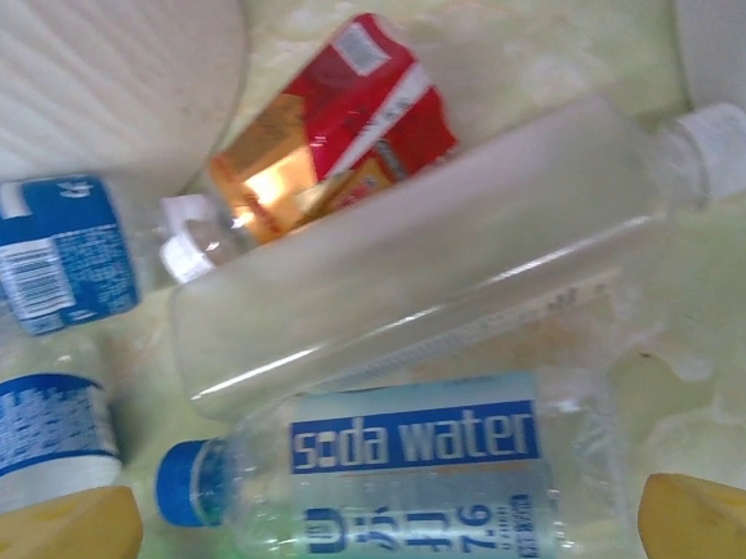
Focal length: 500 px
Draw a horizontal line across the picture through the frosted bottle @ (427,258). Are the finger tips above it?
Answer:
No.
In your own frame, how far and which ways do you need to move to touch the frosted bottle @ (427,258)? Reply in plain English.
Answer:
Should be 1.4 cm to the right, 1.9 cm up and 8.5 cm forward.
